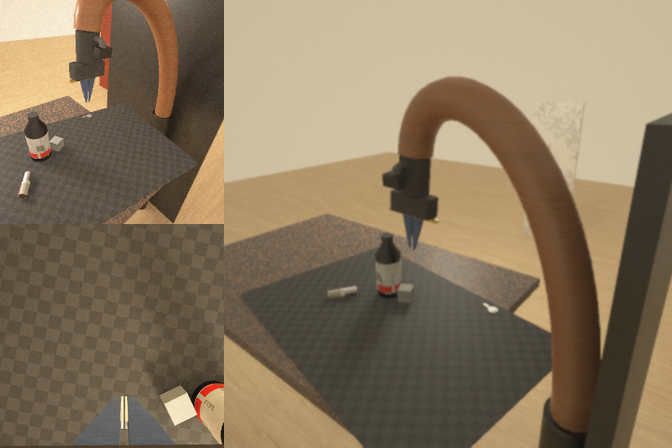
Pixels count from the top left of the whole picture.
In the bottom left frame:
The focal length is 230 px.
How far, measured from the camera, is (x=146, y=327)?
0.327 meters

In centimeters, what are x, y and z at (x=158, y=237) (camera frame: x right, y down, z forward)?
(6.4, -13.6, 31.7)

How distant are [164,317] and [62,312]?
14.3cm

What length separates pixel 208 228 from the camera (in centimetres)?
31.5

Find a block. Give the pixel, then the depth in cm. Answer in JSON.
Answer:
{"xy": [178, 404], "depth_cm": 30.1}

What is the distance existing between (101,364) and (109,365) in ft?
0.037

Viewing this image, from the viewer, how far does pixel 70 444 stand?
34.1cm

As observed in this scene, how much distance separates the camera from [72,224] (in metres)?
0.317

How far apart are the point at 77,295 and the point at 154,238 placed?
0.435 feet

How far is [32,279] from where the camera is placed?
0.323 m

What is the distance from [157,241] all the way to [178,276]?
0.056 meters

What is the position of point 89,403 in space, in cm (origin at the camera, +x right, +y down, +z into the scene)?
(-3.2, 9.7, 33.6)

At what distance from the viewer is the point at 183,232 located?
0.316m

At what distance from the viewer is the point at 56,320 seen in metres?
0.327

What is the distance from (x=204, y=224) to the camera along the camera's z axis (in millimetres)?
315
